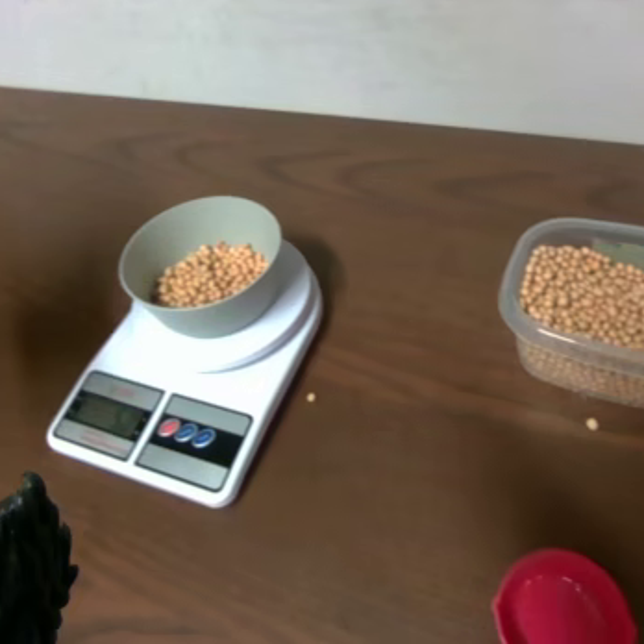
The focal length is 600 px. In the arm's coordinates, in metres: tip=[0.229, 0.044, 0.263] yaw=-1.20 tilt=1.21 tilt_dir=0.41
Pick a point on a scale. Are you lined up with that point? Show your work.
Scale: pixel (174, 396)
Where the gripper would land, going straight down: below the image
Offset right in the image ≈ -0.148 m
Offset up in the image ≈ 0.212 m
Image right, in the arm's axes = (cos(yaw), sin(yaw)) = (cos(-1.20), sin(-1.20)) = (0.362, -0.932)
Image up, in the arm's axes = (-sin(yaw), cos(yaw)) = (0.932, 0.362)
Move = offset right × image right + offset up × image up = -0.148 × (0.362, -0.932) + 0.212 × (0.932, 0.362) = (0.144, 0.215) m
Goal = tip + move = (0.229, 0.044) + (0.144, 0.215) = (0.373, 0.259) m
Length of the move = √(0.144² + 0.215²) = 0.259 m
Lined up (within 0.02 m)? 0.259 ≥ 0.02, so no
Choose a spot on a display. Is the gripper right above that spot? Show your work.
Display: pixel (117, 419)
Where the gripper would land, going straight down: below the image
Offset right in the image ≈ -0.190 m
Offset up in the image ≈ 0.201 m
Image right, in the arm's axes = (cos(yaw), sin(yaw)) = (cos(-1.20), sin(-1.20)) = (0.362, -0.932)
Image up, in the arm's axes = (-sin(yaw), cos(yaw)) = (0.932, 0.362)
Move = offset right × image right + offset up × image up = -0.190 × (0.362, -0.932) + 0.201 × (0.932, 0.362) = (0.119, 0.250) m
Goal = tip + move = (0.229, 0.044) + (0.119, 0.250) = (0.348, 0.294) m
Length of the move = √(0.119² + 0.250²) = 0.277 m
Lined up (within 0.02 m)? 0.277 ≥ 0.02, so no
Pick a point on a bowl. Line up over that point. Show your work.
Bowl: pixel (215, 219)
Where the gripper would land, going straight down: below the image
Offset right in the image ≈ -0.124 m
Offset up in the image ≈ 0.342 m
Image right, in the arm's axes = (cos(yaw), sin(yaw)) = (cos(-1.20), sin(-1.20)) = (0.362, -0.932)
Image up, in the arm's axes = (-sin(yaw), cos(yaw)) = (0.932, 0.362)
Move = offset right × image right + offset up × image up = -0.124 × (0.362, -0.932) + 0.342 × (0.932, 0.362) = (0.274, 0.239) m
Goal = tip + move = (0.229, 0.044) + (0.274, 0.239) = (0.503, 0.283) m
Length of the move = √(0.274² + 0.239²) = 0.364 m
Lined up before moving (within 0.02 m)? 0.364 ≥ 0.02, so no
